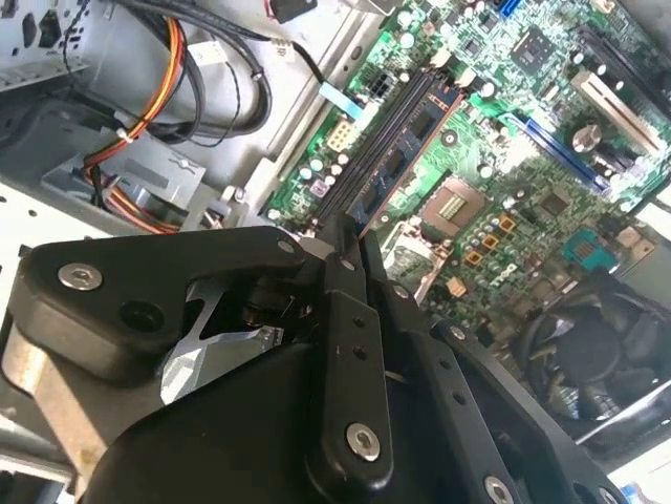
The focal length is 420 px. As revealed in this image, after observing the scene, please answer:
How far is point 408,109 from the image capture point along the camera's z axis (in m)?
0.273

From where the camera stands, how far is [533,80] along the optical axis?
10.75 inches

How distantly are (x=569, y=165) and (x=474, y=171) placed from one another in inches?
2.63

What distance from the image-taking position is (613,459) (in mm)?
245

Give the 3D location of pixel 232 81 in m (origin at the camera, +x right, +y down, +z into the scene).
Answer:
(-0.069, -0.114, 0.277)

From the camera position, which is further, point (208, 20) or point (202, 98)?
point (202, 98)

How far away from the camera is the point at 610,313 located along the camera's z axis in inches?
10.77

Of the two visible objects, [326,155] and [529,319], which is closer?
[326,155]

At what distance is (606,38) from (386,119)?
146 mm

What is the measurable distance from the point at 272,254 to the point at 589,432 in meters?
0.245

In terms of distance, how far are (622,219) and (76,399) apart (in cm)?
37.2

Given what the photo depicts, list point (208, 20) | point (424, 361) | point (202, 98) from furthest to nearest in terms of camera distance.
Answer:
point (202, 98) > point (208, 20) > point (424, 361)

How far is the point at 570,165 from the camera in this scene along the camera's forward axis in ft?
0.968

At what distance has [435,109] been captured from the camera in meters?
0.275

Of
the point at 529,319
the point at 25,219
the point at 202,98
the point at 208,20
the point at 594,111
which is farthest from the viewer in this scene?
the point at 529,319

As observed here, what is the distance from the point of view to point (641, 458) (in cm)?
23.5

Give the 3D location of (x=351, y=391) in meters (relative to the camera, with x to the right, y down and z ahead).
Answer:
(0.003, 0.024, 0.070)

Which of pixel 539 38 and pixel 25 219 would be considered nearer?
pixel 25 219

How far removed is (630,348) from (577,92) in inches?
6.69

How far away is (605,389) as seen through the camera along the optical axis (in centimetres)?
25.2

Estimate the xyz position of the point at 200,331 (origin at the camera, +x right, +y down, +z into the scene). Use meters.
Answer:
(-0.031, 0.018, 0.095)

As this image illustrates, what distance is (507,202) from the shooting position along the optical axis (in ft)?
1.048

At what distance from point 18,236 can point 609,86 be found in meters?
0.336
